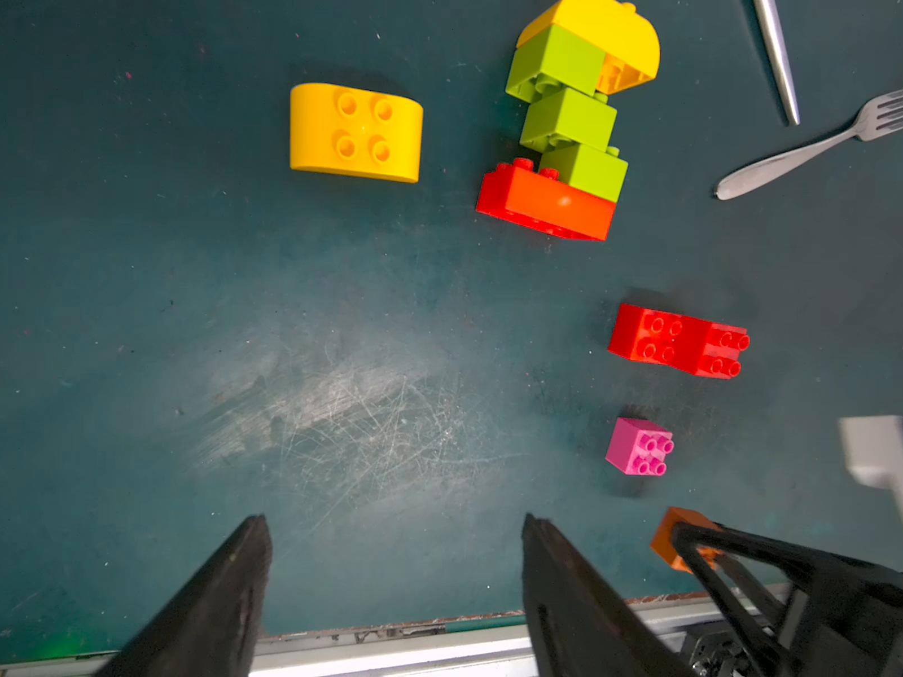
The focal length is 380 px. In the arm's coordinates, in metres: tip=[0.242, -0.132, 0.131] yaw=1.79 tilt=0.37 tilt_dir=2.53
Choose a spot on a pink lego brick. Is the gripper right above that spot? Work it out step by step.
Pink lego brick: at (640, 445)
Going straight down, the gripper lands at: (338, 373)
Offset right in the picture ≈ 0.205 m
Offset up in the picture ≈ -0.065 m
Picture right, in the arm's axes = (cos(yaw), sin(yaw)) = (cos(1.79), sin(1.79)) = (-0.217, 0.976)
Picture up, in the arm's axes = (-sin(yaw), cos(yaw)) = (-0.976, -0.217)
Move = offset right · picture right + offset up · picture up = 0.205 · (-0.217, 0.976) + (-0.065) · (-0.976, -0.217) = (0.019, 0.214) m
New position = tip + move = (0.242, -0.132) + (0.019, 0.214) = (0.261, 0.082) m
Length of the move = √(0.019² + 0.214²) = 0.215 m
Lined up (within 0.02 m)? 0.215 ≥ 0.02, so no
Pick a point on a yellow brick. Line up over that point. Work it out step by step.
Yellow brick: at (354, 130)
Going straight down, the gripper lands at: (338, 373)
Offset right in the picture ≈ 0.010 m
Offset up in the picture ≈ 0.113 m
Picture right, in the arm's axes = (cos(yaw), sin(yaw)) = (cos(1.79), sin(1.79)) = (-0.217, 0.976)
Picture up, in the arm's axes = (-sin(yaw), cos(yaw)) = (-0.976, -0.217)
Move = offset right · picture right + offset up · picture up = 0.010 · (-0.217, 0.976) + 0.113 · (-0.976, -0.217) = (-0.112, -0.015) m
New position = tip + move = (0.242, -0.132) + (-0.112, -0.015) = (0.130, -0.147) m
Length of the move = √((-0.112)² + (-0.015)²) = 0.113 m
Already lined up (within 0.02 m)? 0.113 ≥ 0.02, so no
